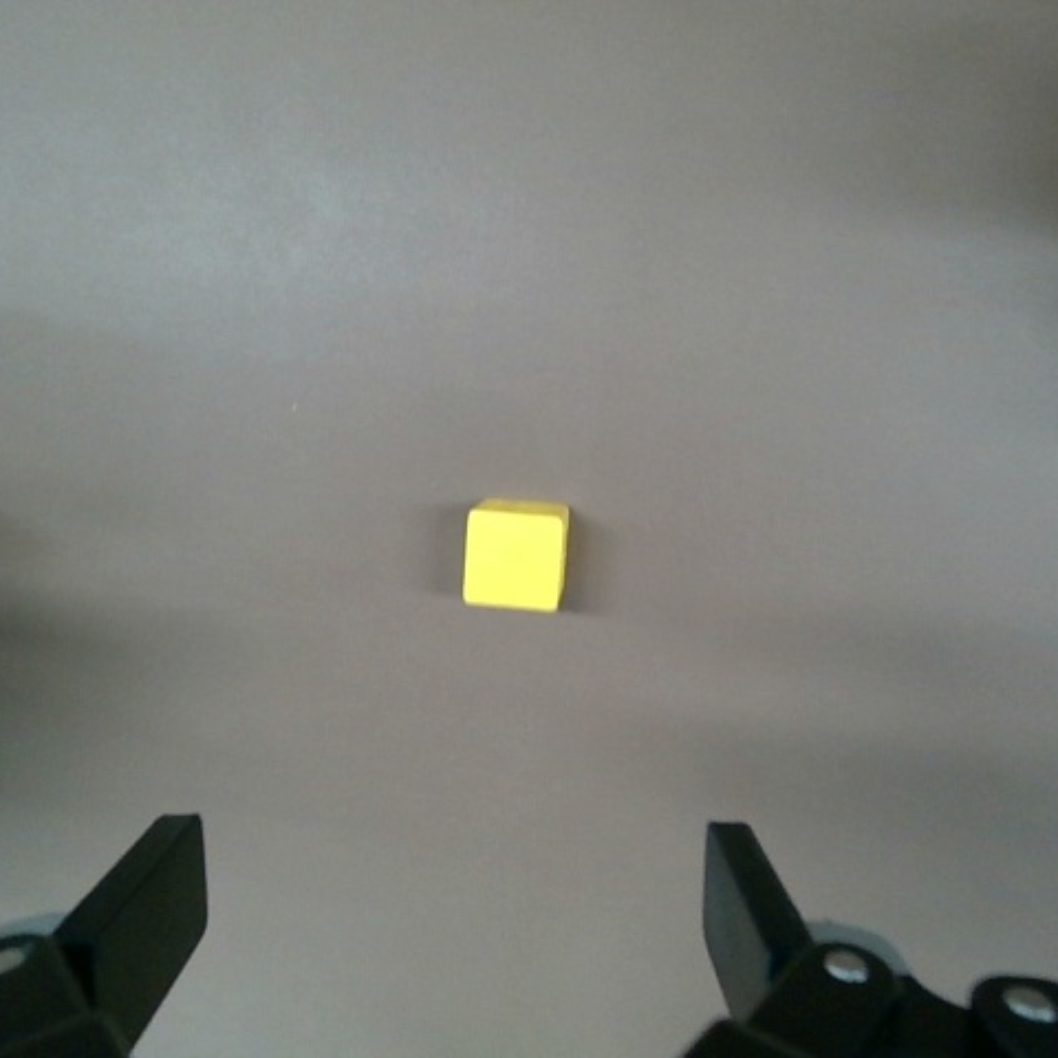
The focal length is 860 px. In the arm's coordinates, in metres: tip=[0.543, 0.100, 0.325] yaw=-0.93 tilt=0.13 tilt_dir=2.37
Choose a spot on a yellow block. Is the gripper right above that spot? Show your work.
Yellow block: at (516, 538)
Where the gripper would land: (559, 577)
Offset right in the picture ≈ -0.021 m
Offset up in the picture ≈ 0.020 m
Picture right, in the arm's axes = (cos(yaw), sin(yaw)) = (cos(-0.93), sin(-0.93)) = (0.598, -0.802)
Picture up, in the arm's axes = (-sin(yaw), cos(yaw)) = (0.802, 0.598)
Move = offset right * picture right + offset up * picture up = -0.021 * (0.598, -0.802) + 0.020 * (0.802, 0.598) = (0.003, 0.029) m
Target = tip + move = (0.543, 0.100) + (0.003, 0.029) = (0.546, 0.129) m
Length of the move = sqrt(0.003^2 + 0.029^2) = 0.029 m
Lined up (within 0.02 m)? 0.029 >= 0.02, so no
